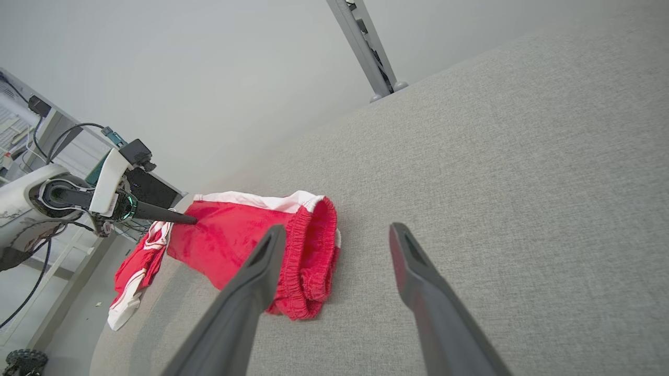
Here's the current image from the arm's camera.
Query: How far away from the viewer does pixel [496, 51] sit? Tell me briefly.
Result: Estimated at 36.3 centimetres.
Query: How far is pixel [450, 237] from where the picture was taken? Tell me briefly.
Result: Approximately 21.8 centimetres.
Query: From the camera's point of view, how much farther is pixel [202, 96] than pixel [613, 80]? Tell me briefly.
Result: The gap is 54.6 centimetres.
